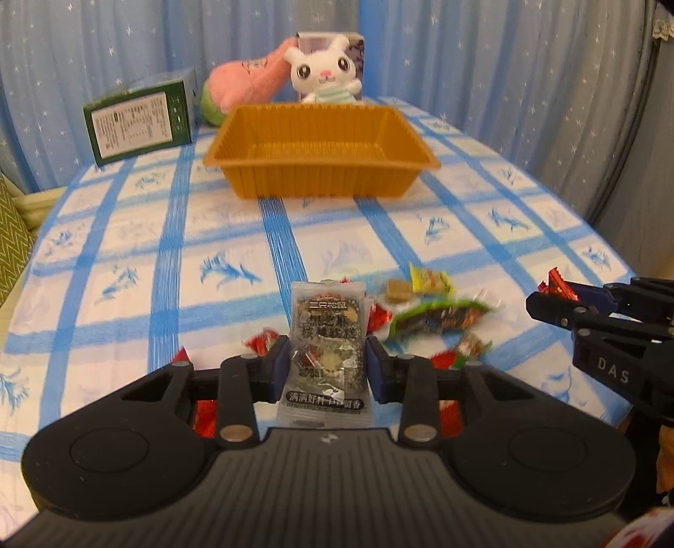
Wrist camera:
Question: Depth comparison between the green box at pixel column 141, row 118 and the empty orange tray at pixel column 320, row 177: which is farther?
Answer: the green box

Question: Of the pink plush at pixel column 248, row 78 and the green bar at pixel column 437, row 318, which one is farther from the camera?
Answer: the pink plush

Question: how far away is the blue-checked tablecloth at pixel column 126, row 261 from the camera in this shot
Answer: 29.3 centimeters

